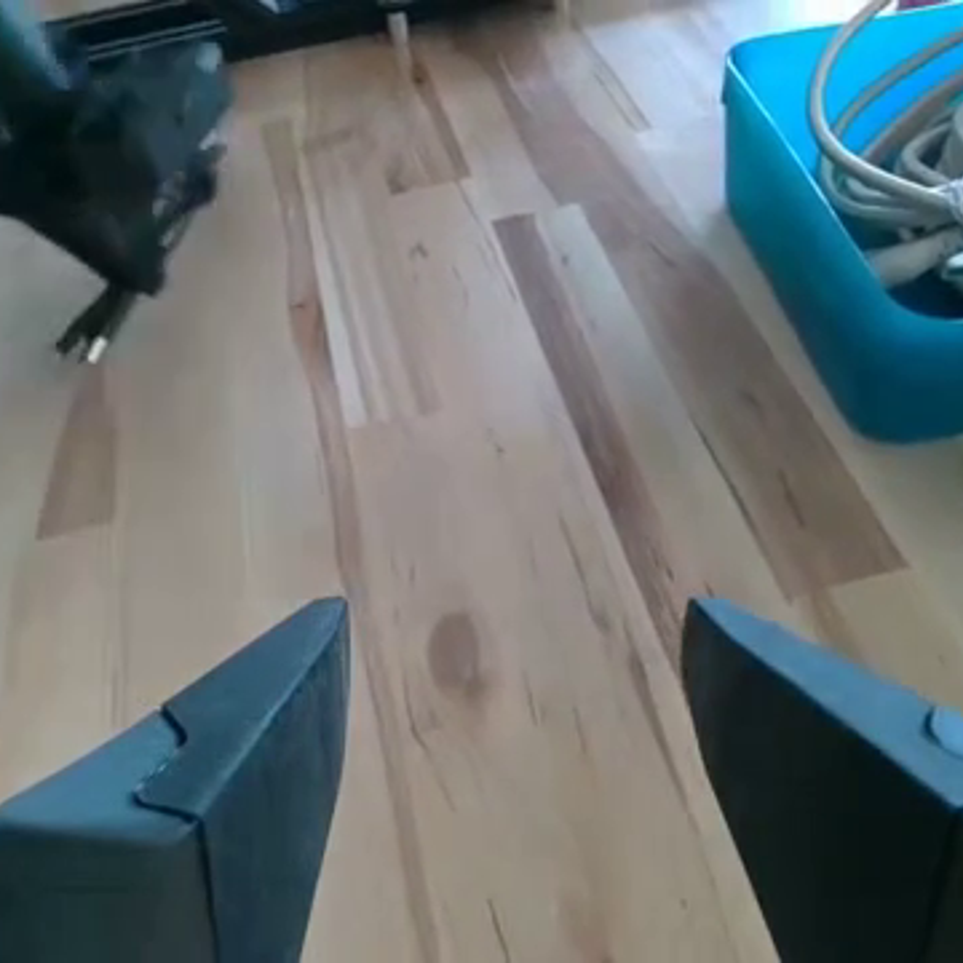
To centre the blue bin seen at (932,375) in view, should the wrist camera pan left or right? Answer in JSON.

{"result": "right"}

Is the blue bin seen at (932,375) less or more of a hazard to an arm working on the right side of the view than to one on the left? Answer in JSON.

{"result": "more"}

